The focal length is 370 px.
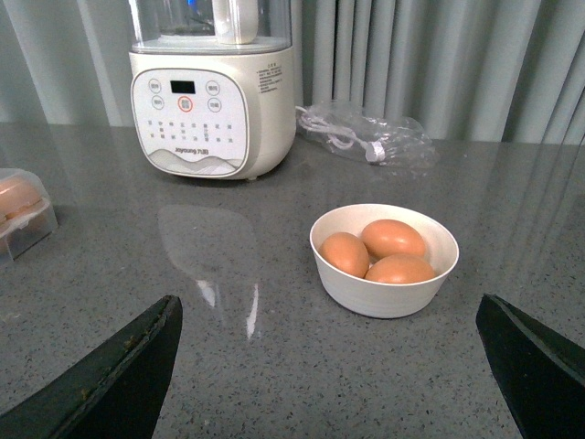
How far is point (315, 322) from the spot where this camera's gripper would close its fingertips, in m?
0.188

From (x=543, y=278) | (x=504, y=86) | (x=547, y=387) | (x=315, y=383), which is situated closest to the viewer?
(x=547, y=387)

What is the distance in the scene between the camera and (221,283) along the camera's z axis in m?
0.322

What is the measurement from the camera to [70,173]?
21.51 inches

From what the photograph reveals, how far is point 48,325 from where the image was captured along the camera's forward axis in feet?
0.920

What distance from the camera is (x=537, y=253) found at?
1.179ft

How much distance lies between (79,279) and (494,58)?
27.10 inches

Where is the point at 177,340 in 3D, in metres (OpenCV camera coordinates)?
(-0.032, 0.032, 0.099)

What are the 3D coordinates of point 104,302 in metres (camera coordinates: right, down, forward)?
(-0.158, 0.065, 0.302)

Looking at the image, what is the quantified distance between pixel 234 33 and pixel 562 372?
44.1cm

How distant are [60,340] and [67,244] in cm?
14.4

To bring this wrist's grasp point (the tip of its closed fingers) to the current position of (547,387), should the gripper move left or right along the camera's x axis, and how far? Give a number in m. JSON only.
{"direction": "right", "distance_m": 0.045}

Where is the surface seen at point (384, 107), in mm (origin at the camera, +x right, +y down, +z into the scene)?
(167, -215, 668)

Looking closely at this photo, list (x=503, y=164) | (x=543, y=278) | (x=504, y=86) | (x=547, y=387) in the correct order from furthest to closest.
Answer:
(x=504, y=86)
(x=503, y=164)
(x=543, y=278)
(x=547, y=387)

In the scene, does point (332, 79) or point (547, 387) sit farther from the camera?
point (332, 79)

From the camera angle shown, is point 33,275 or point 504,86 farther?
point 504,86

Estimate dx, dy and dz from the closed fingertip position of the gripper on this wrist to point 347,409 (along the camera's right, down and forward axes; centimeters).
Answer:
(2.5, 9.0, 11.9)

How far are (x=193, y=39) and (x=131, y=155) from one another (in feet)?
0.834

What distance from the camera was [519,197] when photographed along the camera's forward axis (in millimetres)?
470

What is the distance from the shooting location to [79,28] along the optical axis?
68.3cm

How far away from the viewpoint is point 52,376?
241 mm

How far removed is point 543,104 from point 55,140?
899 millimetres

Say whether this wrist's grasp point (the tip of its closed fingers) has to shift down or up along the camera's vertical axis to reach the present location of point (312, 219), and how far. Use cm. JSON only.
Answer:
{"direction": "up", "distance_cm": 2.7}

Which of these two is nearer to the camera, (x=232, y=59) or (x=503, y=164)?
(x=232, y=59)

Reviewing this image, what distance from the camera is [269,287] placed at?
0.317 m

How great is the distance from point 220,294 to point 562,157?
1.987 feet

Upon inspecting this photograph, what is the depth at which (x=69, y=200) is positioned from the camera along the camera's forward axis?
1.530 feet
